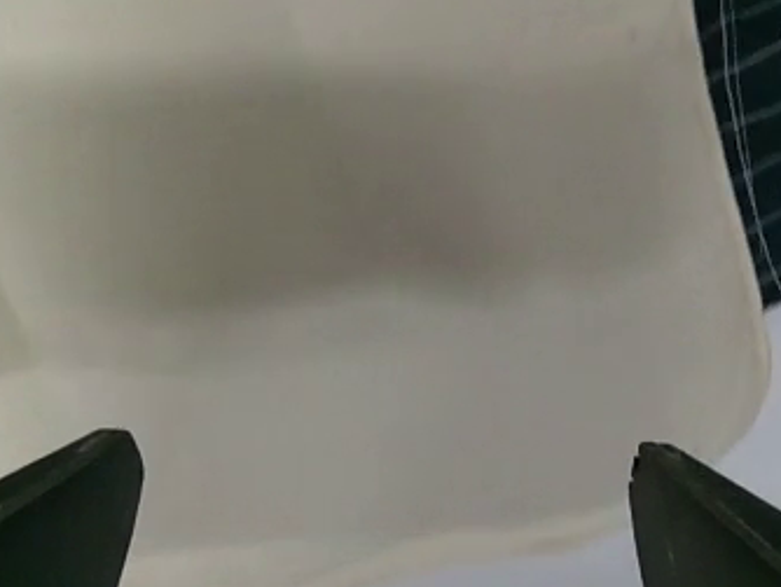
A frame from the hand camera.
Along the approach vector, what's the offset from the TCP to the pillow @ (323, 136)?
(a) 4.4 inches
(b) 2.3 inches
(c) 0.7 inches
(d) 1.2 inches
(a)
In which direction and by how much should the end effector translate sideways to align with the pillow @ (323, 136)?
Left by 0.7 inches.
